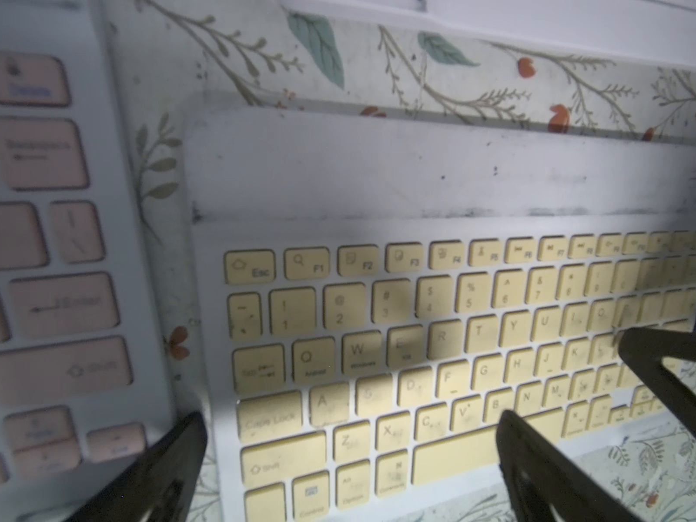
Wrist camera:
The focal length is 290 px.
* **fingertip-to-back pink keypad at pixel 29,349 distance:** 9.1 cm
